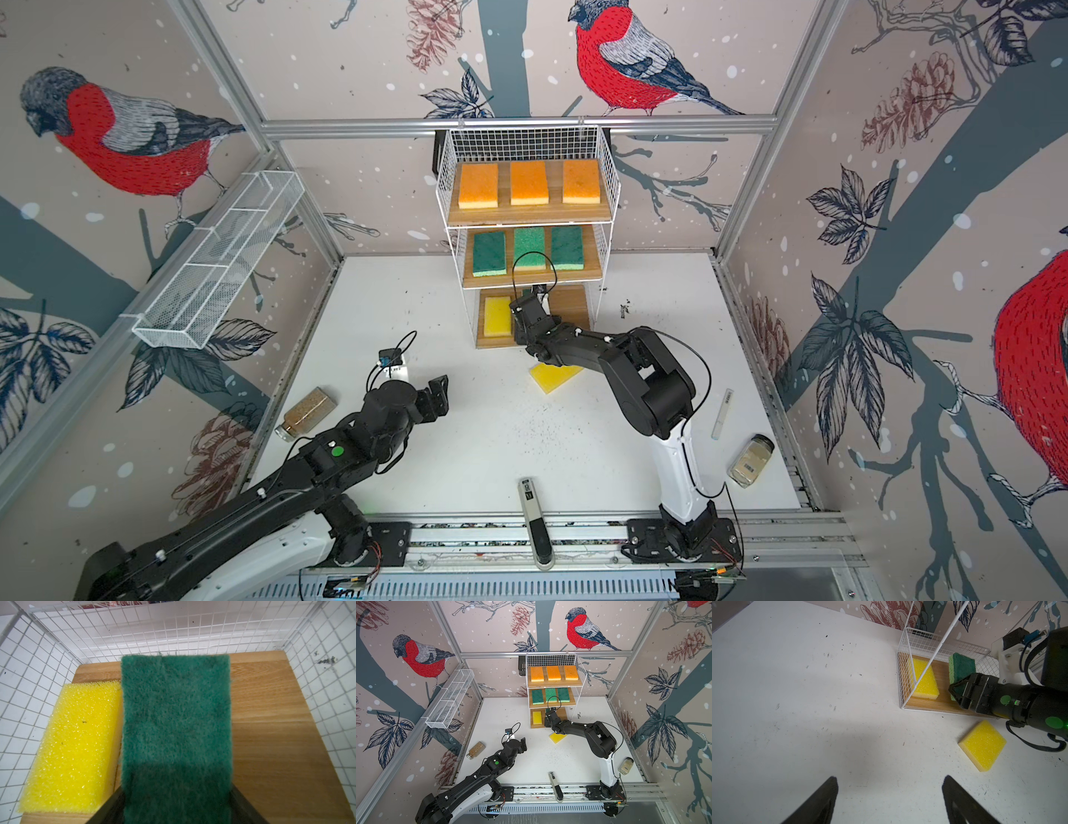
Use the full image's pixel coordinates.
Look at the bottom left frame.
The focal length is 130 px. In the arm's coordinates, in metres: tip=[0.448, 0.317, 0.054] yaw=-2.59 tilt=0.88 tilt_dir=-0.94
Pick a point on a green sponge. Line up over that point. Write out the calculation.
Green sponge: pixel (176, 717)
Spot straight below the gripper: (176, 782)
Gap right in the picture ≈ 0.004 m
Gap up in the picture ≈ 0.035 m
Picture right, in the arm's axes = (cos(yaw), sin(yaw)) = (cos(-2.59), sin(-2.59)) = (-0.852, -0.524)
Picture up, in the arm's axes = (-sin(yaw), cos(yaw)) = (0.524, -0.852)
Move = gap right · picture right + gap up · picture up = 0.004 · (-0.852, -0.524) + 0.035 · (0.524, -0.852) = (0.015, -0.032) m
Target = tip + move = (0.448, 0.317) + (0.015, -0.032) = (0.463, 0.285) m
Distance to move = √(0.015² + (-0.032)²) = 0.035 m
Lined up before the move (within 0.02 m)? 0.035 ≥ 0.02, so no
